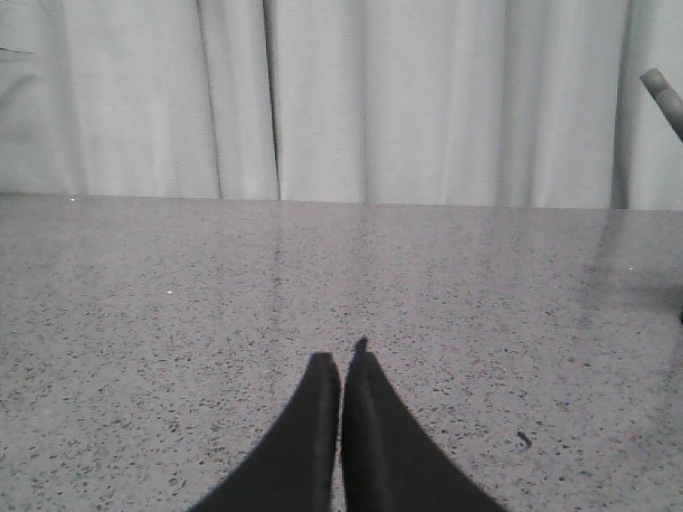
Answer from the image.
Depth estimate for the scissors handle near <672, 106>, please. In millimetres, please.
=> Roughly 319 mm.
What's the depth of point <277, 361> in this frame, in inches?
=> Roughly 12.9 in.
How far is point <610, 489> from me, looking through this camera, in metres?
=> Roughly 0.239 m.
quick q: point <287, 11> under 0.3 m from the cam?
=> No.
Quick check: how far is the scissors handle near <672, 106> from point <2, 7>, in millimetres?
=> Roughly 660 mm.
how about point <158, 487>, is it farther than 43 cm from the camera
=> No.
